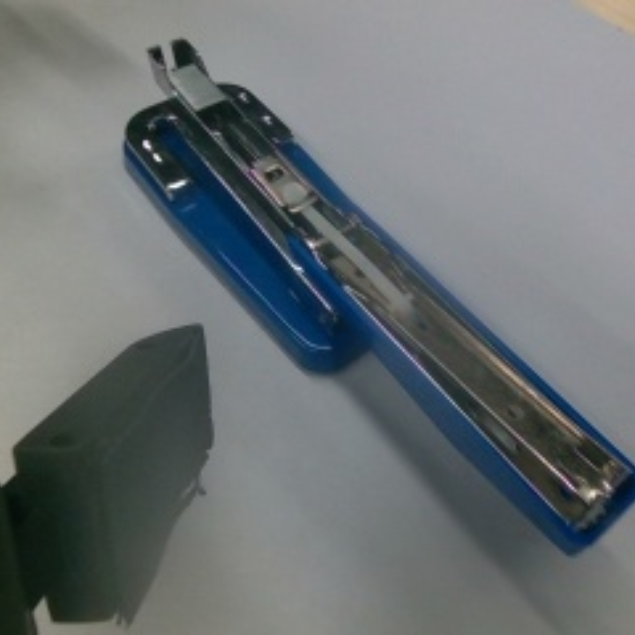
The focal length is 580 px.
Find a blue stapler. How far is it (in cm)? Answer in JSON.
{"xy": [337, 292], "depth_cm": 16.2}
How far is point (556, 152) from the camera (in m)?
0.25
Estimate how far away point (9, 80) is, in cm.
25.2
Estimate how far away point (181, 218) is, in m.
0.20
